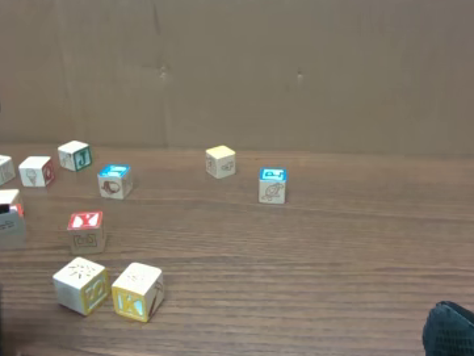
The Euclidean distance from the gripper fingertips to the cream cube @ (82,279) is 0.270 metres.
